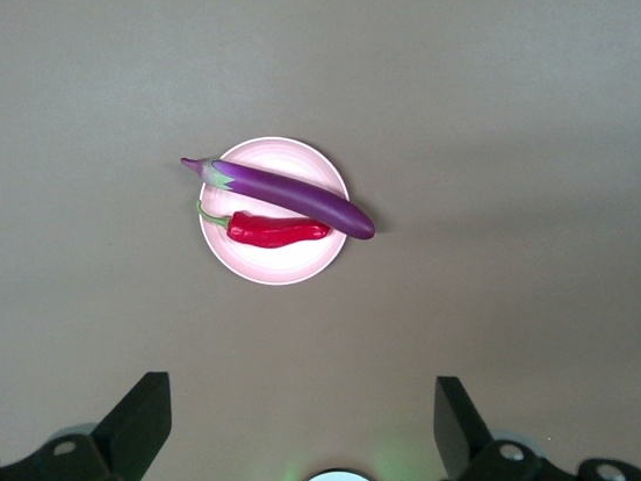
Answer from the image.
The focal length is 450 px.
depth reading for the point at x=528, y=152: 0.582 meters.
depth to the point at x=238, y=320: 0.661 meters.
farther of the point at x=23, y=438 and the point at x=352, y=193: The point at x=23, y=438.
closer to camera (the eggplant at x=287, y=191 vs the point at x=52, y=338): The eggplant at x=287, y=191.
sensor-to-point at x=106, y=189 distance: 0.614 meters.
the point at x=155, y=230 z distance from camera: 0.628 meters.
